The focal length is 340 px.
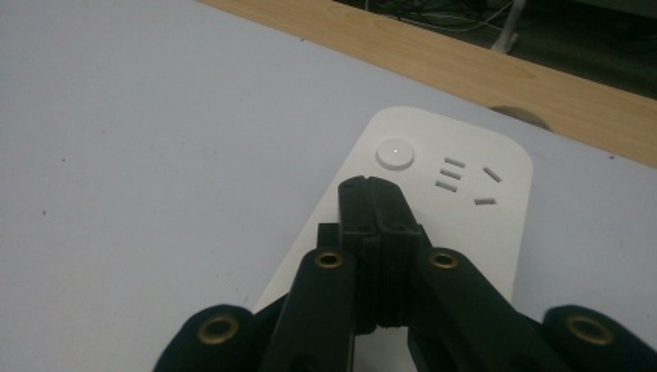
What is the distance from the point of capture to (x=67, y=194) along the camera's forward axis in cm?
16.0

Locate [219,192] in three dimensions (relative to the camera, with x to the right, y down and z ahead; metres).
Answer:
(-0.052, 0.003, 0.160)

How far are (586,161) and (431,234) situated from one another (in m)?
0.121

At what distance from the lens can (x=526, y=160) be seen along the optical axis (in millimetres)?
131

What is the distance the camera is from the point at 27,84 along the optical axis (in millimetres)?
211

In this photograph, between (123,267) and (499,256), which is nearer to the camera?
(499,256)

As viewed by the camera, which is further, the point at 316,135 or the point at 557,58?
the point at 557,58

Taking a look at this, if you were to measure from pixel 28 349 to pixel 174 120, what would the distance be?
0.121m

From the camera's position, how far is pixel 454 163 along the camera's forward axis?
132 millimetres

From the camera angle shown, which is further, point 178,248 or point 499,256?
point 178,248

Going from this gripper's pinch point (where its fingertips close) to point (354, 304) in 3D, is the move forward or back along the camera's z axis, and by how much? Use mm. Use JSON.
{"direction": "back", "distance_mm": 52}

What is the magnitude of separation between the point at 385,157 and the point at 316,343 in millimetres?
91

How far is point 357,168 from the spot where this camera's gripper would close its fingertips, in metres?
0.021

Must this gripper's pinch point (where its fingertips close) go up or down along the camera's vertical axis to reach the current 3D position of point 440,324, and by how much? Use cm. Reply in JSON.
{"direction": "down", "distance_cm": 1.7}

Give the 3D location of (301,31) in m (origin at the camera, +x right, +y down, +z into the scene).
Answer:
(-0.023, -0.131, 0.287)

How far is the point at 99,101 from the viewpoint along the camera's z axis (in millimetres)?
201

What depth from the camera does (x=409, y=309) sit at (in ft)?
0.238

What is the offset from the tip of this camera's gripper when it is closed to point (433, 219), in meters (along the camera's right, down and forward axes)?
(0.027, 0.005, 0.002)

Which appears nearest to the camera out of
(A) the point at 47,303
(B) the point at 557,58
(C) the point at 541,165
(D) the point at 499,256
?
(D) the point at 499,256

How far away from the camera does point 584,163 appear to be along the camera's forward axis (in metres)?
0.172

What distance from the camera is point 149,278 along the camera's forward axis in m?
0.135

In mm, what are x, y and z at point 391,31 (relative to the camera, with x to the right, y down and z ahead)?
(54, -131, 285)

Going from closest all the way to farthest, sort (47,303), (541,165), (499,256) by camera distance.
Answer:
(499,256)
(47,303)
(541,165)

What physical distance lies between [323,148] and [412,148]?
0.186 feet

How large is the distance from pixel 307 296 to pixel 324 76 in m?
0.181

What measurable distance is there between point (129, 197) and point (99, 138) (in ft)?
0.163

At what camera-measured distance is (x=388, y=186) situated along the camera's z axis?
96mm
